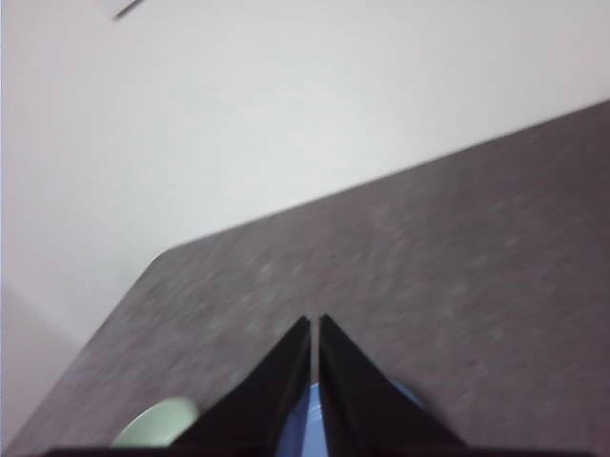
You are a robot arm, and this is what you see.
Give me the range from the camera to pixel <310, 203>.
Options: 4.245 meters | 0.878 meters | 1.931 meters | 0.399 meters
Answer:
0.878 meters
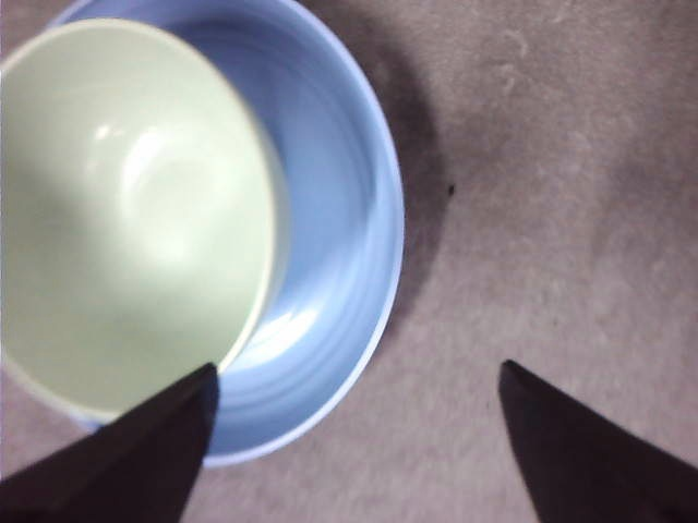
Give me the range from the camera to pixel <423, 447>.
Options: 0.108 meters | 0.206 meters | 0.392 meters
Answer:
0.206 meters
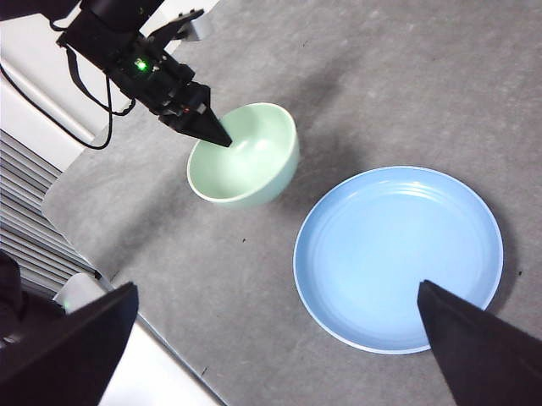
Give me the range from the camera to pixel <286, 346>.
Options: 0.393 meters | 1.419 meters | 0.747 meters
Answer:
0.393 meters
